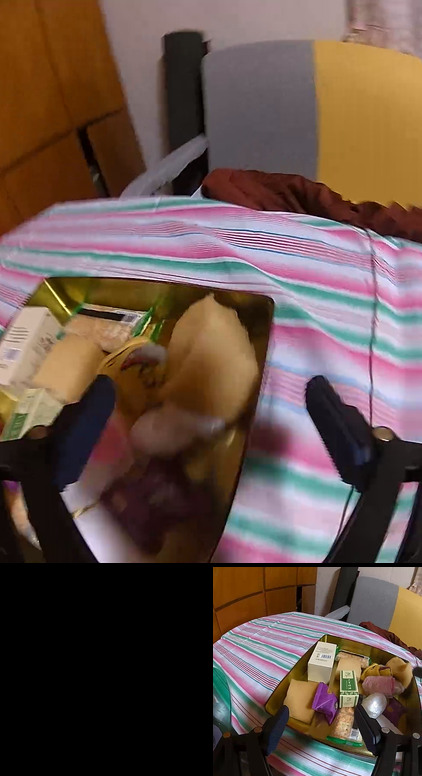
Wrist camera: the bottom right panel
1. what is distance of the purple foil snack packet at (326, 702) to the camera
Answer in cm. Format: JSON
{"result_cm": 17.3}
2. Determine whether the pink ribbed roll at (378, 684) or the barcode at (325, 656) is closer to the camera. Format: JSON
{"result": "pink ribbed roll"}
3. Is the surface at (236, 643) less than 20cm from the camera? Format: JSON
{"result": false}
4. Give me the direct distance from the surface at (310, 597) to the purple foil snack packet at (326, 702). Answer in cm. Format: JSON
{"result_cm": 127.8}
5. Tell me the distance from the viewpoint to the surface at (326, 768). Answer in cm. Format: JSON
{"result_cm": 13.4}
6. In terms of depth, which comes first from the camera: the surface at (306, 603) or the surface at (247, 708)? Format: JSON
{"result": "surface at (247, 708)"}
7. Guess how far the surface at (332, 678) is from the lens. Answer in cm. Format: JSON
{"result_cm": 27.3}
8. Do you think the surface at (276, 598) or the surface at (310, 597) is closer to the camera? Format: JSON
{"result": "surface at (276, 598)"}
